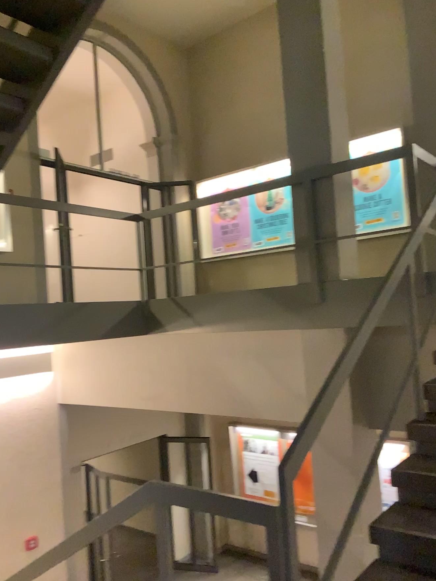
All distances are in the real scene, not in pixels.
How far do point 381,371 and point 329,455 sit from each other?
0.75m

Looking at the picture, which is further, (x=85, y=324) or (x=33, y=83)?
(x=85, y=324)

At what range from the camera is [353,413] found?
4.18 metres

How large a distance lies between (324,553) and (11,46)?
12.9 feet

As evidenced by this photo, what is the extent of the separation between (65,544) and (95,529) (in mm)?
174

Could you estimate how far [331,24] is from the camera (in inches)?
164

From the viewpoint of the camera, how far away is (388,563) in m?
2.23

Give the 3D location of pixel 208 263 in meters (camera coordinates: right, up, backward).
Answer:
(-0.08, 0.24, -4.63)

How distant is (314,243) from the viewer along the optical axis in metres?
4.21

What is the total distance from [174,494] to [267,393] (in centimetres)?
266

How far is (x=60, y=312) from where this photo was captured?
4592 mm

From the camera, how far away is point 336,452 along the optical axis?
156 inches

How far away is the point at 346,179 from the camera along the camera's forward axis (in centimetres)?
411

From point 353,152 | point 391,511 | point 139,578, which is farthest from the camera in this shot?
point 353,152

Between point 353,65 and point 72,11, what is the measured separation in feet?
8.51

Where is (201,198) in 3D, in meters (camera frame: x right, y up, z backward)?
(-0.15, 0.82, -4.72)

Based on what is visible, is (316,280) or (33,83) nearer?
(33,83)

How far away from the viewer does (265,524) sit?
5.99 ft

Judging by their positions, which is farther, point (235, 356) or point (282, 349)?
point (235, 356)

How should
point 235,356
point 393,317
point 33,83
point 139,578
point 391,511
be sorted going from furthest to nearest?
point 235,356 → point 393,317 → point 33,83 → point 391,511 → point 139,578

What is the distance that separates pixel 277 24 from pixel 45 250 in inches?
105

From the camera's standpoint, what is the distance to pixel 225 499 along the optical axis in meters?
2.03

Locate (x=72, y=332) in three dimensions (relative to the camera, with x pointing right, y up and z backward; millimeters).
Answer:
(-1282, -367, -4622)
